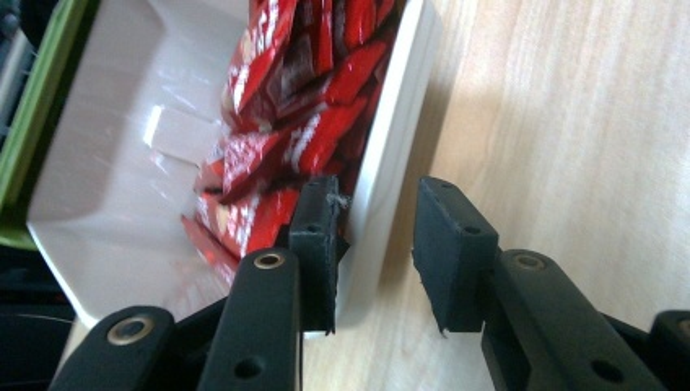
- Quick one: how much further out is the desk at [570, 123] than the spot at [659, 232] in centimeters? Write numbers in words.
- Two centimetres.
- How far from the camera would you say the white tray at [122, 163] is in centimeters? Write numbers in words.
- Nineteen centimetres.
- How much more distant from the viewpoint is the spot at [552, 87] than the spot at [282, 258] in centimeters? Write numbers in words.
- Six centimetres.
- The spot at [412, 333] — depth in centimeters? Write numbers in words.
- Fifteen centimetres.
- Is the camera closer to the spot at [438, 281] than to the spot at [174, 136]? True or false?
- True.
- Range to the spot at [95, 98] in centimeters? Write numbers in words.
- Eighteen centimetres.
